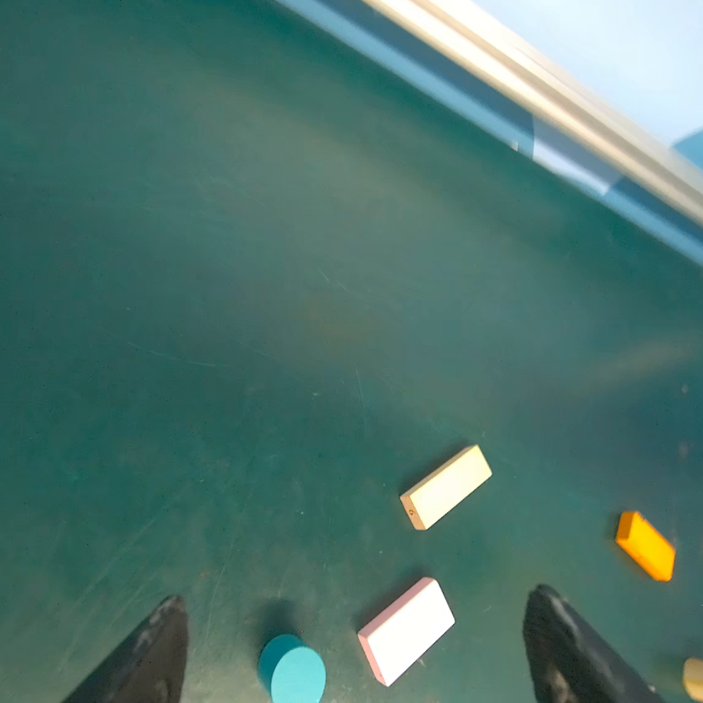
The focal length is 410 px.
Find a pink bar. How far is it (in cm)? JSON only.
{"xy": [406, 630], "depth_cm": 25.9}
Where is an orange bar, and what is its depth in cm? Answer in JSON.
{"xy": [640, 538], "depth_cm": 37.3}
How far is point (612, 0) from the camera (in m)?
0.364
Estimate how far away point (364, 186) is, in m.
0.369
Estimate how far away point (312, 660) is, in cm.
21.9
